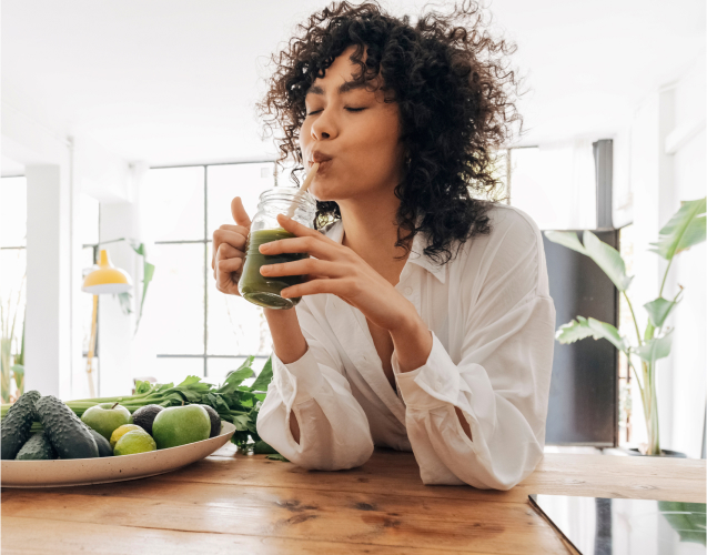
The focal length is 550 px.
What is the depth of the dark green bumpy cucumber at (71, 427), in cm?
86.3
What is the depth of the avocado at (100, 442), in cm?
91.3
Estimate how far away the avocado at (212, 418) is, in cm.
106.0
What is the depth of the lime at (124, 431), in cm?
95.1
